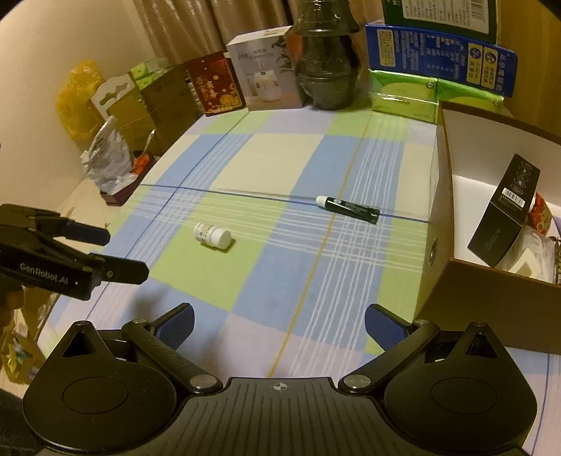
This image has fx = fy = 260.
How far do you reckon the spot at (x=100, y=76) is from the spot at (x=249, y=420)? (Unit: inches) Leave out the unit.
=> 69.6
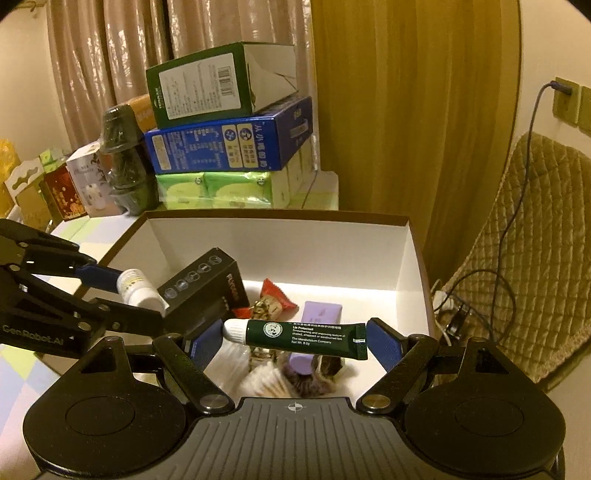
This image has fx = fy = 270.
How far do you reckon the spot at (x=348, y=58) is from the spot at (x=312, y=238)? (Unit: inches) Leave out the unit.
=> 16.9
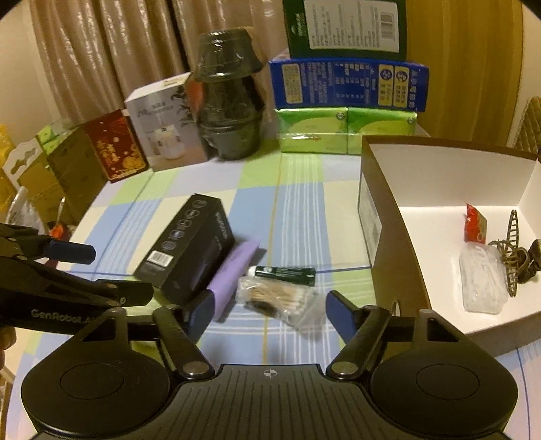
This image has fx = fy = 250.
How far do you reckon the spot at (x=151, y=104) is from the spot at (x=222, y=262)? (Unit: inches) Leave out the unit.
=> 13.6
